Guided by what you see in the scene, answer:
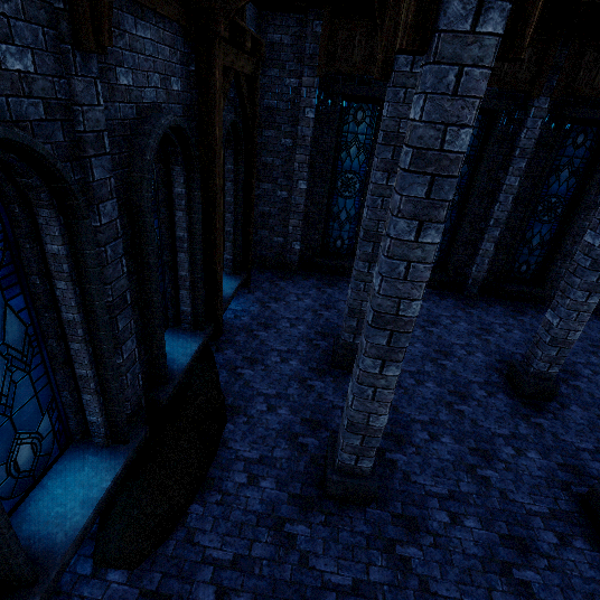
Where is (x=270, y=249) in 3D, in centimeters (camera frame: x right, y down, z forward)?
(-101, -173, 1211)

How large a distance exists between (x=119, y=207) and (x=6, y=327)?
184 centimetres

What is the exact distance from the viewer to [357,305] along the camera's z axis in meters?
7.25

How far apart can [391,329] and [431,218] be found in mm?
1241

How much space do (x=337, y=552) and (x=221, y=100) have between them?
7212 millimetres

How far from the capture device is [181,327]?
7.49m

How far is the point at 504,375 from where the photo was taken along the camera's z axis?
8436 mm

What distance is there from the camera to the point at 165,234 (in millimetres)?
6531

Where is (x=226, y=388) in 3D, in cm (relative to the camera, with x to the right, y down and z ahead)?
(-146, 176, 705)

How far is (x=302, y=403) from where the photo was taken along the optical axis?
6.93 m

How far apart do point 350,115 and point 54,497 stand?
426 inches

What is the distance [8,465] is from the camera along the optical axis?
3780 mm

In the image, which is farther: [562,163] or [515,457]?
[562,163]

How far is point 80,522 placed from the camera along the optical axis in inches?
159

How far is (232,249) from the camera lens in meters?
9.81

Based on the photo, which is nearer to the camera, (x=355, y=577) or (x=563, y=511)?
(x=355, y=577)

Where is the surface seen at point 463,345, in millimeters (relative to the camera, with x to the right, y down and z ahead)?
(4246, 1174, 9403)

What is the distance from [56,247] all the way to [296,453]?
4.55 metres

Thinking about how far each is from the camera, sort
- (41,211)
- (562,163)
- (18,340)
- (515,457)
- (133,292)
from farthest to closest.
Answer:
1. (562,163)
2. (515,457)
3. (133,292)
4. (18,340)
5. (41,211)

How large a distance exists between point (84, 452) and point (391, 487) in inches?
176

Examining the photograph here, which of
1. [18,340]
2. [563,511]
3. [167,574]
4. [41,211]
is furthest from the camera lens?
[563,511]

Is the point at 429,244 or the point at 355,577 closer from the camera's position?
the point at 429,244

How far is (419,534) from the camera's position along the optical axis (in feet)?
16.3
